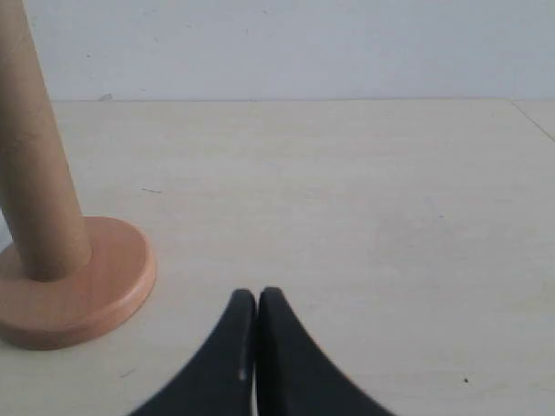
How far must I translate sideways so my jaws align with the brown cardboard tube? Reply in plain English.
From here, 139 mm to the left.
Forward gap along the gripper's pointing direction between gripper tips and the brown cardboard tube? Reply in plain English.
The brown cardboard tube is 159 mm ahead.
